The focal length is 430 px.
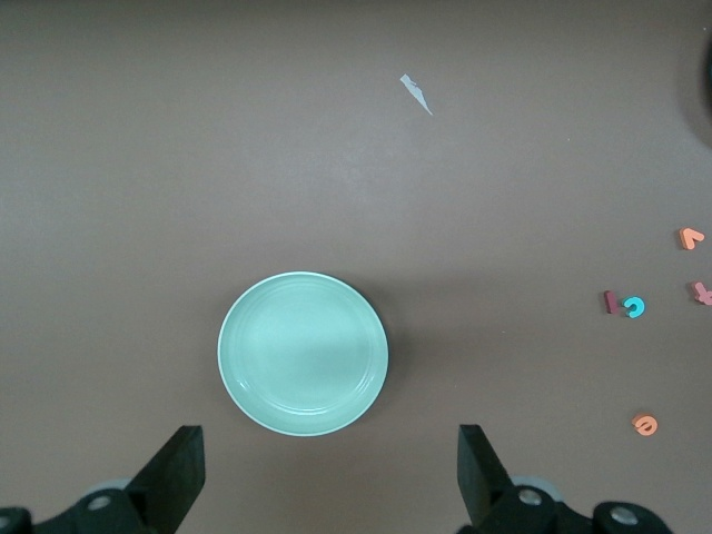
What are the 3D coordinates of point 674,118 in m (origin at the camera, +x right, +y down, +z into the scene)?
(0.363, -0.177, 0.492)

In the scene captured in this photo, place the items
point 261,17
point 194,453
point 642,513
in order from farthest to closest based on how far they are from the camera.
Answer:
point 261,17
point 194,453
point 642,513

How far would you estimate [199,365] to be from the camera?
527mm

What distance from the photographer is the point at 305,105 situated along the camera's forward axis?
1.617ft

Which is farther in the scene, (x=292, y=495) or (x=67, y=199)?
(x=292, y=495)

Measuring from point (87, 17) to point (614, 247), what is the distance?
2.179 feet

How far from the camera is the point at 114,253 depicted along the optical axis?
0.513 meters

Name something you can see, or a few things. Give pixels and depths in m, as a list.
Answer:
- green plate (302, 353): 0.518 m

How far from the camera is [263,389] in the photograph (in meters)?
0.519

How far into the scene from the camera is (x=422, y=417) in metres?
0.532

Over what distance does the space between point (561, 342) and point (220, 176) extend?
1.484ft

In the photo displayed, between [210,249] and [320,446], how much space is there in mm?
278

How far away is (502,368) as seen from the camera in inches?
20.66

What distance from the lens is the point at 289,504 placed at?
0.547 meters

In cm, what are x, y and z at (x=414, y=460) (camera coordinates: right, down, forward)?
(6.9, 23.6, 53.8)

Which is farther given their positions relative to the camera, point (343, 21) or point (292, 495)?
point (292, 495)

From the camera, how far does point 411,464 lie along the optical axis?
0.539 m

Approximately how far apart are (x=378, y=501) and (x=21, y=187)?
22.77 inches
